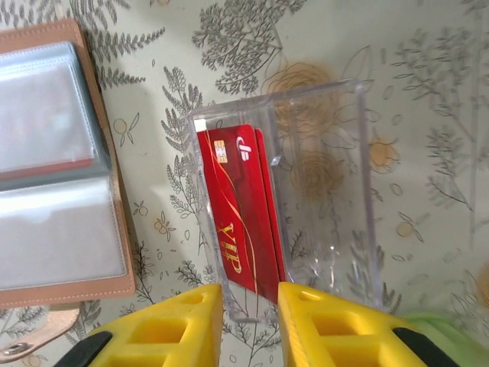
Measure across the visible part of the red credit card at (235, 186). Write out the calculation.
Actual size ≈ 8.4 cm
Opposite edges: (226, 128), (253, 290)
Apparent size = sqrt((253 - 226)^2 + (290 - 128)^2) = 164 px
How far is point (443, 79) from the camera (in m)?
0.157
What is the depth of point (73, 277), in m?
0.180
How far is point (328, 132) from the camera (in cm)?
16.7
